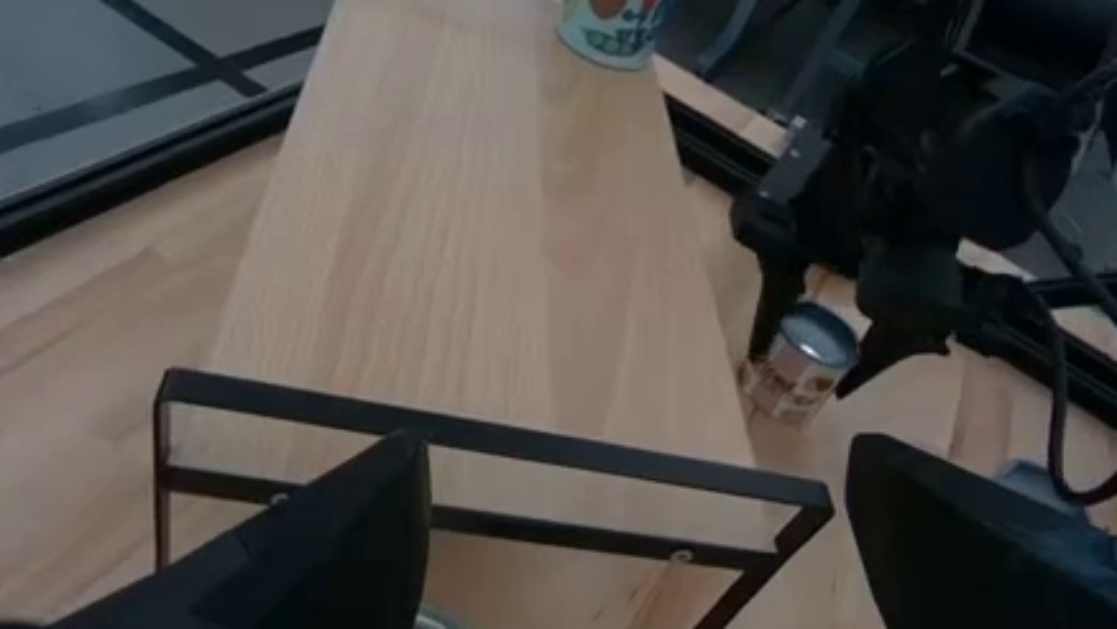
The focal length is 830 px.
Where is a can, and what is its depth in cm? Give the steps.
Position in the image: (791, 379)
Opposite edges: (763, 409), (838, 318)
Span in the image = √((838 - 763)² + (409 - 318)²) = 118 px
Physical span ≈ 7.9 cm
Depth = focal length · physical span / span in the image = 830 · 7.9 / 118 = 55.6 cm
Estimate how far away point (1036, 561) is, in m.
0.071
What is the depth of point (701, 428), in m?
0.319
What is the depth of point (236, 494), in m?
0.241
